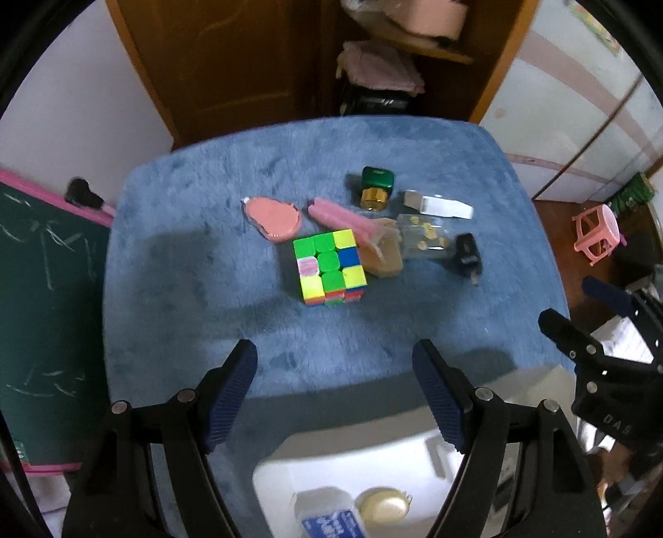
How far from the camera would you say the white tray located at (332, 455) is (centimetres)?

13.9 centimetres

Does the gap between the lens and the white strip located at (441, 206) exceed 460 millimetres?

no

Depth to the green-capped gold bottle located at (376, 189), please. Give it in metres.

0.264 metres

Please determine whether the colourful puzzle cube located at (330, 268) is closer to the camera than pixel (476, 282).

yes

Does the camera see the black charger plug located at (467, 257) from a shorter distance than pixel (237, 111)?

yes

